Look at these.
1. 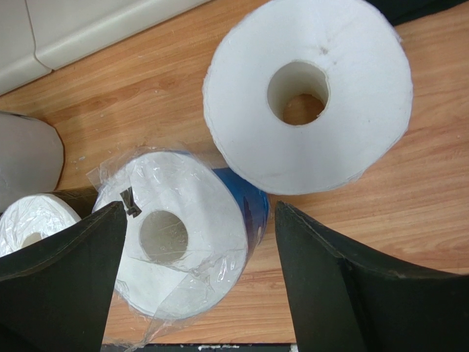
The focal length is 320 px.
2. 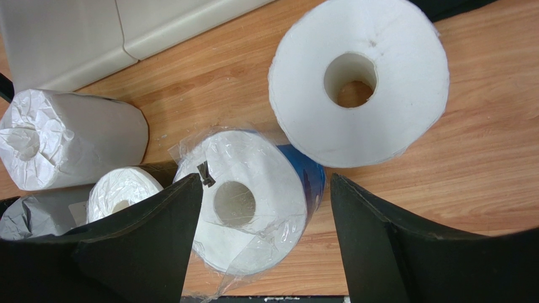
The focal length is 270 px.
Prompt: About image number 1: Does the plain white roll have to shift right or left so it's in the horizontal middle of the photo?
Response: left

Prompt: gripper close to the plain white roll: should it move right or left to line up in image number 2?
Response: right

